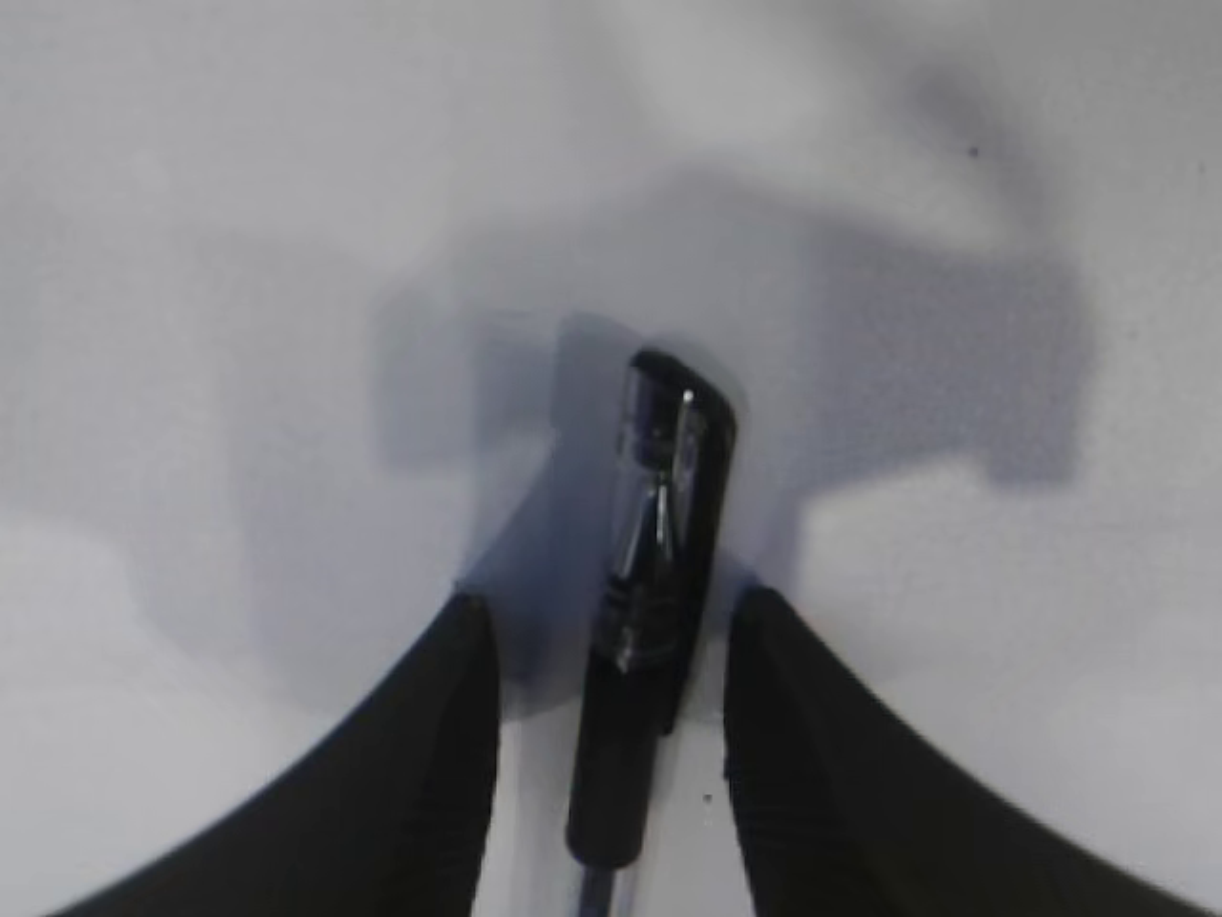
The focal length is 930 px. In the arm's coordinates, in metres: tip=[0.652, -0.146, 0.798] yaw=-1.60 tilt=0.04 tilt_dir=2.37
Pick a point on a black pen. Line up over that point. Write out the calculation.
Black pen: at (659, 518)
Spot straight below the gripper: (606, 621)
Gap right in the image ≈ 0.005 m
Gap up in the image ≈ 0.020 m
Image right, in the arm's axes = (cos(yaw), sin(yaw)) = (cos(-1.60), sin(-1.60)) = (-0.029, -1.000)
Image up, in the arm's axes = (-sin(yaw), cos(yaw)) = (1.000, -0.029)
Move = gap right × image right + gap up × image up = 0.005 × (-0.029, -1.000) + 0.020 × (1.000, -0.029) = (0.020, -0.006) m
New position = tip + move = (0.652, -0.146) + (0.020, -0.006) = (0.672, -0.152) m
Distance to move = √(0.020² + (-0.006)²) = 0.021 m
Lined up already (within 0.02 m)? 0.021 ≥ 0.02, so no
